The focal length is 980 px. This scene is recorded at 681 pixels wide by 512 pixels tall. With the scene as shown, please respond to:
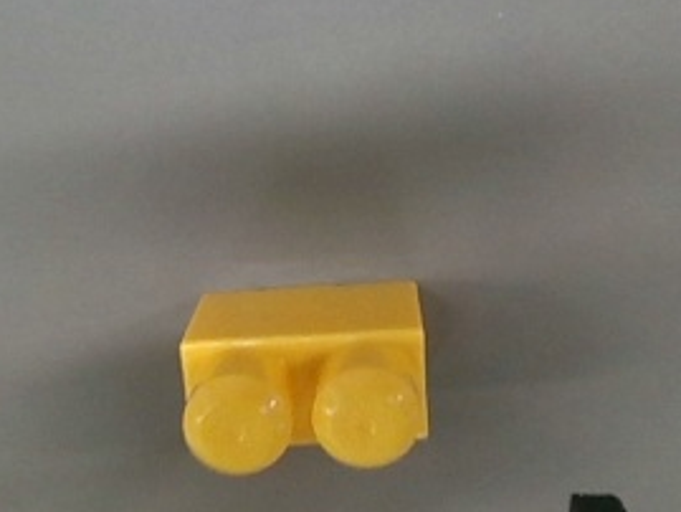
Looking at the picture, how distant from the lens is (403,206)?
279 mm

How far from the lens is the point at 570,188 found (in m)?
0.277

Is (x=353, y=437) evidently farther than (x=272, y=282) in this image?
No

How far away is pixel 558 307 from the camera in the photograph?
0.289 metres

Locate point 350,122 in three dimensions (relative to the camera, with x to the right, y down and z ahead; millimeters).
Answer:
(3, -37, 271)

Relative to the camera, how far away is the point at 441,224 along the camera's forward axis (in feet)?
0.920

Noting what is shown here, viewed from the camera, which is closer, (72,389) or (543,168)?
(543,168)

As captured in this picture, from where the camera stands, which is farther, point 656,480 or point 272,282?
point 656,480

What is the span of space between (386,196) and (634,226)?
7.1 cm

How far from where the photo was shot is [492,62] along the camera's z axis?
26.5 centimetres

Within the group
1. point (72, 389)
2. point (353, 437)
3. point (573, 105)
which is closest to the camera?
point (353, 437)

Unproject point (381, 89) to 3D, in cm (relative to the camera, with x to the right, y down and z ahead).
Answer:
(1.1, -4.6, 26.8)

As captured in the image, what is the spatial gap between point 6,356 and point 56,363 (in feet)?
0.049

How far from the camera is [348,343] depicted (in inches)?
10.22

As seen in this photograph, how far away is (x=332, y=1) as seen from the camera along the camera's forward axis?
0.852 feet

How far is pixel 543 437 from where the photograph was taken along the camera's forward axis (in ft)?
0.993

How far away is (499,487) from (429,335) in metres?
0.055

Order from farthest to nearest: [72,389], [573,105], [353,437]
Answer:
[72,389] → [573,105] → [353,437]

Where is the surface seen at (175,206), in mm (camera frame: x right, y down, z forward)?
(-47, -14, 279)

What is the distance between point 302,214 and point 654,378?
0.116 meters

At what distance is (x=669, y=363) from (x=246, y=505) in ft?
0.441

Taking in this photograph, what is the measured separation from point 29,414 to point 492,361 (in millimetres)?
139

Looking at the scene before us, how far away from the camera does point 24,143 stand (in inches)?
10.76
